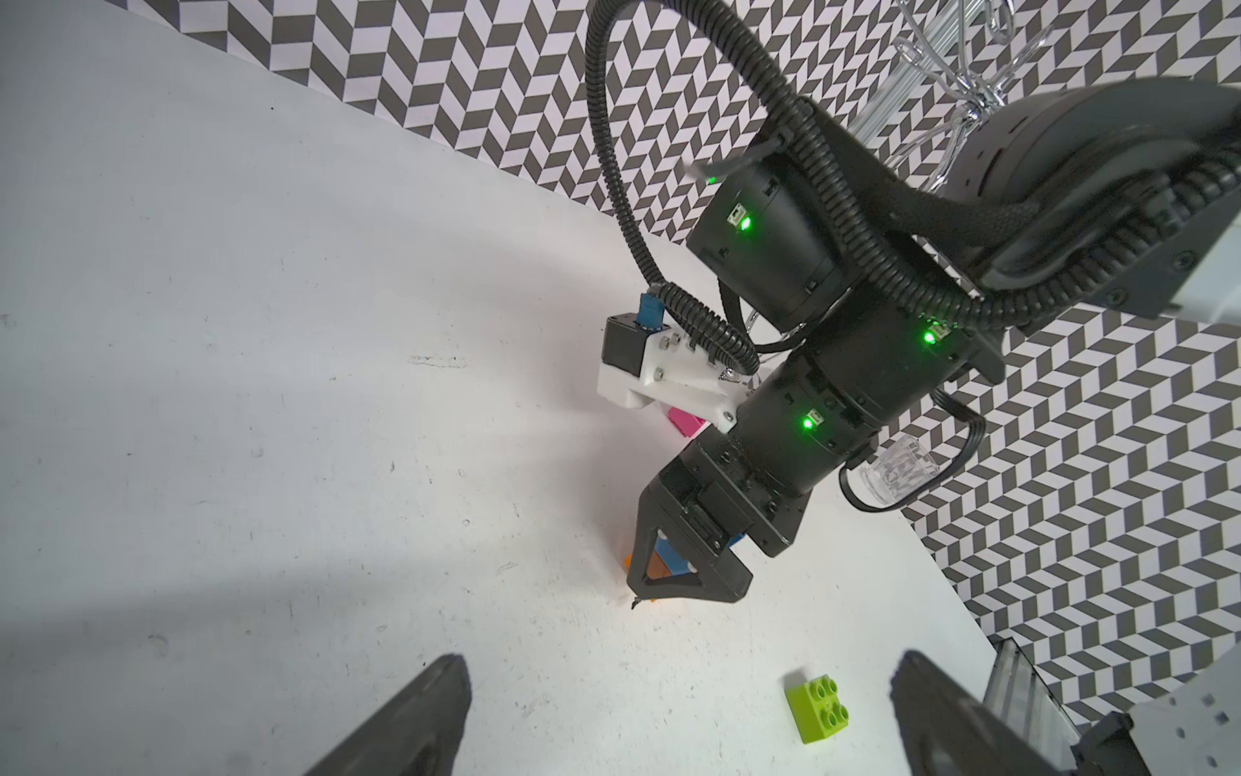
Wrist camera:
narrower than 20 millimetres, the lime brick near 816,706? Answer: nope
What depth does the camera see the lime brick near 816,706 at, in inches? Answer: It's about 11.7 inches away.
